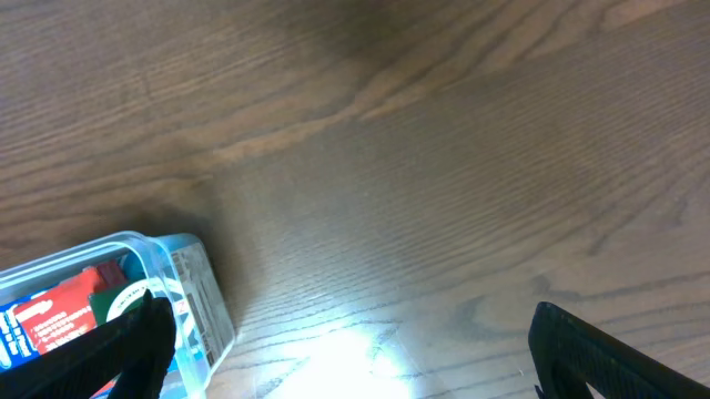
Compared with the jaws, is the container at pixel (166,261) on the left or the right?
left
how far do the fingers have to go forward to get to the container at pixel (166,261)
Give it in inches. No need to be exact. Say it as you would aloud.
five inches
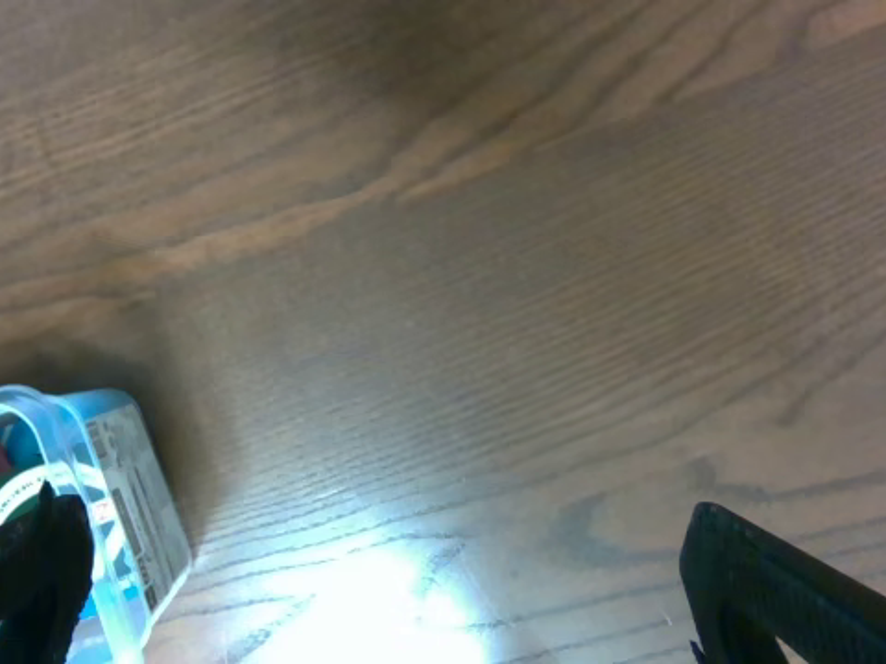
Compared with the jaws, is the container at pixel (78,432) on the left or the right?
left
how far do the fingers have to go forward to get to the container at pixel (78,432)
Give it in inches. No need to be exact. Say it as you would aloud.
five inches
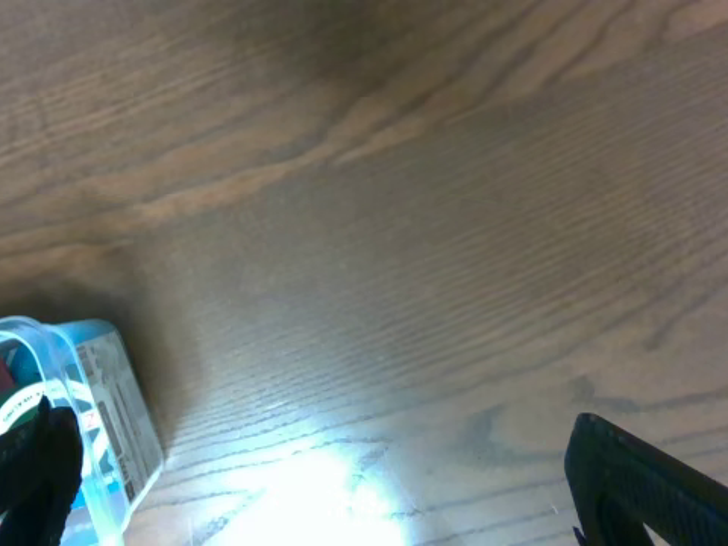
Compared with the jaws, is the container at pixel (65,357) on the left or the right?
left
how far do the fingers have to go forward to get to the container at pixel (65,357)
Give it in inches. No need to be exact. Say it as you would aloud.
five inches
